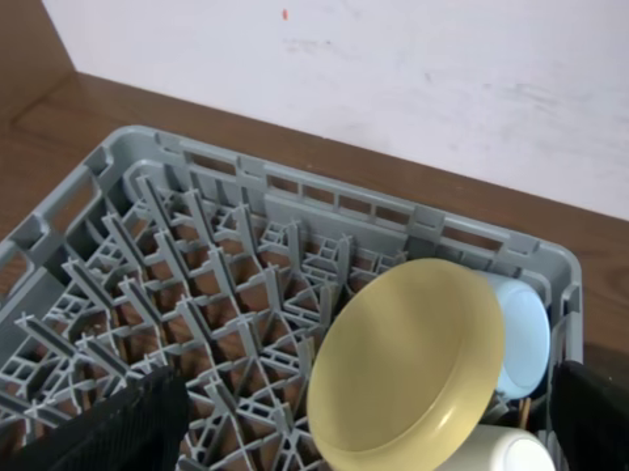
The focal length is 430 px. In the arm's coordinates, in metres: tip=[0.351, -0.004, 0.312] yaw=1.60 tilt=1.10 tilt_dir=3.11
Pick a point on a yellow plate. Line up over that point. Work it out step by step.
Yellow plate: pixel (406, 368)
Going straight down, the gripper lands: below the picture
Gap right in the picture ~ 0.056 m
Gap up in the picture ~ 0.073 m
Picture right, in the arm's axes = (cos(yaw), sin(yaw)) = (cos(1.60), sin(1.60)) = (-0.029, 1.000)
Picture up, in the arm's axes = (-sin(yaw), cos(yaw)) = (-1.000, -0.029)
Move = gap right * picture right + gap up * picture up = 0.056 * (-0.029, 1.000) + 0.073 * (-1.000, -0.029) = (-0.075, 0.054) m
New position = tip + move = (0.351, -0.004) + (-0.075, 0.054) = (0.276, 0.050) m
Length of the move = sqrt((-0.075)**2 + 0.054**2) = 0.092 m
Already lined up (within 0.02 m)? 0.092 >= 0.02, so no
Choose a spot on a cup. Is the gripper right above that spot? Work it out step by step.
Cup: pixel (520, 301)
Going straight down, the gripper lands: below the picture
Gap right in the picture ~ 0.163 m
Gap up in the picture ~ 0.143 m
Picture right, in the arm's axes = (cos(yaw), sin(yaw)) = (cos(1.60), sin(1.60)) = (-0.029, 1.000)
Picture up, in the arm's axes = (-sin(yaw), cos(yaw)) = (-1.000, -0.029)
Move = gap right * picture right + gap up * picture up = 0.163 * (-0.029, 1.000) + 0.143 * (-1.000, -0.029) = (-0.148, 0.159) m
New position = tip + move = (0.351, -0.004) + (-0.148, 0.159) = (0.203, 0.155) m
Length of the move = sqrt((-0.148)**2 + 0.159**2) = 0.217 m
Lined up (within 0.02 m)? 0.217 >= 0.02, so no
